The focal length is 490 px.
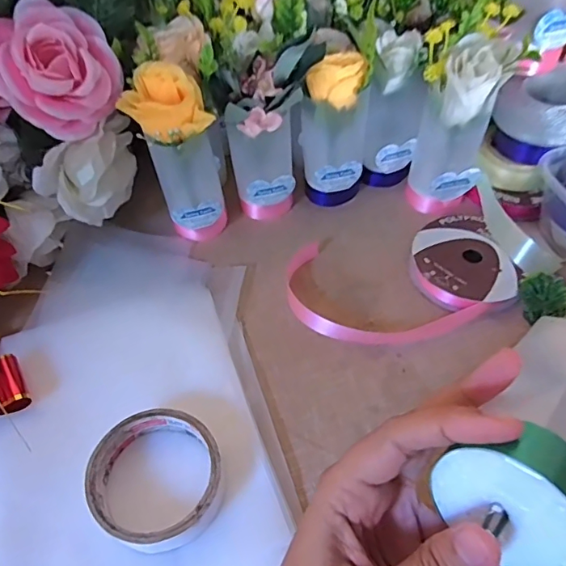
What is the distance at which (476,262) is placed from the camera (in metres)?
0.420

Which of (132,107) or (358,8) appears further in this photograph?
(358,8)

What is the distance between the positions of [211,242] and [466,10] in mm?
275

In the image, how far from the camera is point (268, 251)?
451mm

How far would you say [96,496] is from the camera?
0.957ft

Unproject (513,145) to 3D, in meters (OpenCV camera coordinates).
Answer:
(0.203, -0.120, 0.465)

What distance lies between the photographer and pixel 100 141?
1.297 feet

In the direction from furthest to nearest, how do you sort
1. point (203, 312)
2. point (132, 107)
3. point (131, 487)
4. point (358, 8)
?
point (358, 8) → point (203, 312) → point (132, 107) → point (131, 487)

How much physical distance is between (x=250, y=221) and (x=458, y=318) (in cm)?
21.2

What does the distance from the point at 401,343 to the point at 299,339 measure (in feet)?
0.260

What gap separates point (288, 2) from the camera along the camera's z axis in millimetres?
411

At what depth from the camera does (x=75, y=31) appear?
0.363m

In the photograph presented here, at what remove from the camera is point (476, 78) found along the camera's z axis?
37.8 centimetres

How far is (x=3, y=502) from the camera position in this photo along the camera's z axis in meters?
0.308

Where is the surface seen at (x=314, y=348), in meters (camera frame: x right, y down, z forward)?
(0.024, 0.054, 0.387)

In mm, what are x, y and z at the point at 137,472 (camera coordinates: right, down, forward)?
(-101, 132, 321)

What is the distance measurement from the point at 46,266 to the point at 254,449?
260 millimetres

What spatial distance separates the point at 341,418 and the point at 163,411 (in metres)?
0.127

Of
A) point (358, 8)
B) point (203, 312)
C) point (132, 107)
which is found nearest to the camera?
point (132, 107)

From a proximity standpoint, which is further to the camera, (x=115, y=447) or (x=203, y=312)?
(x=203, y=312)

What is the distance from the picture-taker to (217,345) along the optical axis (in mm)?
385

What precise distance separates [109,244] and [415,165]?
11.50 inches

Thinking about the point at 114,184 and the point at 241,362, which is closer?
the point at 241,362
